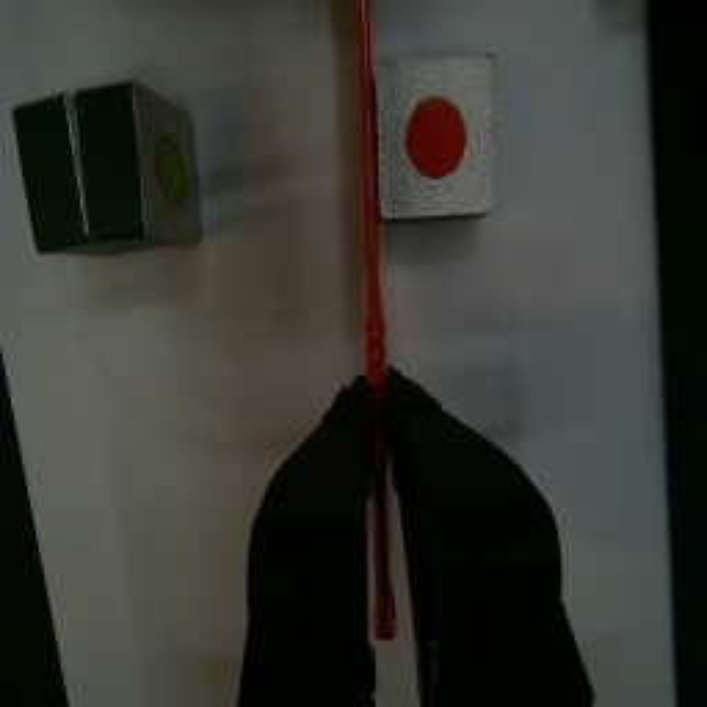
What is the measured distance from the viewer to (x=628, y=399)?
0.580 feet

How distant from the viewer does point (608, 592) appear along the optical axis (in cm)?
18.6

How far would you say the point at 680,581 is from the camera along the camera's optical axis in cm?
18.0

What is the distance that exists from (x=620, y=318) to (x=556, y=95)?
72 mm

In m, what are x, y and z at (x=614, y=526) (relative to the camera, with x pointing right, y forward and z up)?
(0.110, 0.183, -0.055)

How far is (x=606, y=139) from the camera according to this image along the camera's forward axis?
169mm

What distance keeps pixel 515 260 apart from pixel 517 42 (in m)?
0.06

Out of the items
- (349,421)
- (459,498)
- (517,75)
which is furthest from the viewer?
(517,75)

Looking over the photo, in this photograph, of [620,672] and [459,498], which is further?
[620,672]

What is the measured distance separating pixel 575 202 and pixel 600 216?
11 mm

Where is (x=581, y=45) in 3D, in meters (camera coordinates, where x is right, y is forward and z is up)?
(0.088, 0.167, 0.090)

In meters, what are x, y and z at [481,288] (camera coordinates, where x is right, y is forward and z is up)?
(0.053, 0.182, 0.021)

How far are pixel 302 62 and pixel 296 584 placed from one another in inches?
6.34

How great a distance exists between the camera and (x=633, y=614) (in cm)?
18.5

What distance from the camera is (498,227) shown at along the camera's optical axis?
17.9 cm

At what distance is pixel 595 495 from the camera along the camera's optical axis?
7.20 inches

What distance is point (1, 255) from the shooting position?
20.7cm

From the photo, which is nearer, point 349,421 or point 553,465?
point 349,421

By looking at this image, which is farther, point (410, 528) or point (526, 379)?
point (526, 379)

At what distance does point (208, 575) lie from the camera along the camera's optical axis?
0.685 ft

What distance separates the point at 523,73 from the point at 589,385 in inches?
3.90

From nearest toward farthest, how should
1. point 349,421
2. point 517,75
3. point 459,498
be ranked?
point 459,498 < point 349,421 < point 517,75

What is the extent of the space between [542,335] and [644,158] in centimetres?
6.3
